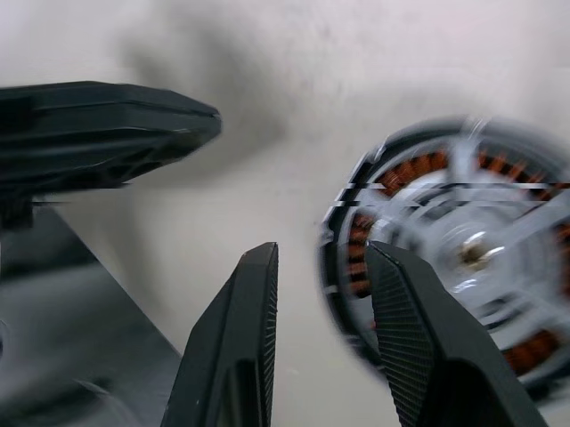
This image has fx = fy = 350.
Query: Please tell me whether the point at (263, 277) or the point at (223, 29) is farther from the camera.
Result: My answer is the point at (223, 29).
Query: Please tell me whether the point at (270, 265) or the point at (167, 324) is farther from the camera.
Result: My answer is the point at (167, 324).
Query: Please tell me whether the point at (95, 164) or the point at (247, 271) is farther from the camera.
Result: My answer is the point at (95, 164).
